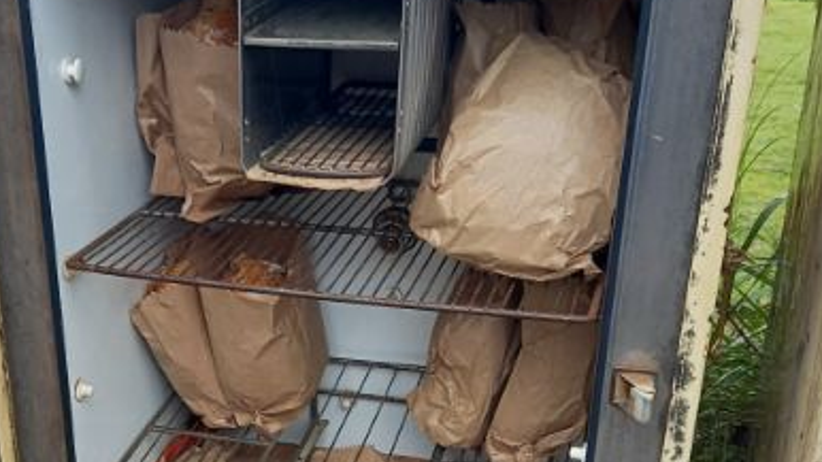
The range from the camera to the bread in paper bag seen at 529,165 is 1.36 metres.
The Euclidean distance from the bread in paper bag seen at 529,165 to the metal rack seen at 326,265 measures 0.48 metres.
The distance between the camera and the metal rack seen at 326,265 comes out to 1.82 metres.
In camera coordinates, the spot at pixel 3,143 has a depth of 1.42 metres.
